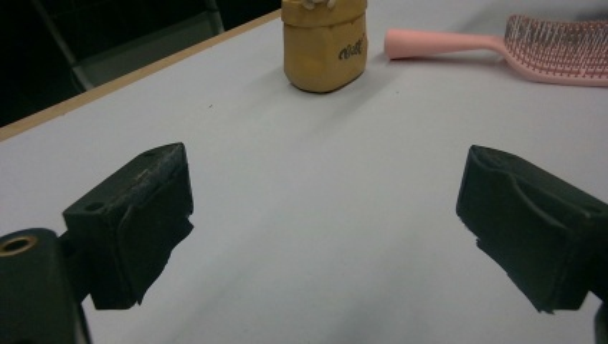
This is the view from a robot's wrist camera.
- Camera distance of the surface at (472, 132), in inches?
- Approximately 8.8 in.
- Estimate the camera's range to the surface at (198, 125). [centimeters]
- Looks like 28.2 cm.
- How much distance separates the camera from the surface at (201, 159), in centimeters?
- Somewhere near 24.1 cm.
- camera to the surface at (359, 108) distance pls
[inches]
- Roughly 10.5 in.
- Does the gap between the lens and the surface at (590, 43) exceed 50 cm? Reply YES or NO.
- NO
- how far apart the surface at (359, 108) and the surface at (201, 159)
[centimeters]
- About 13.7 cm.
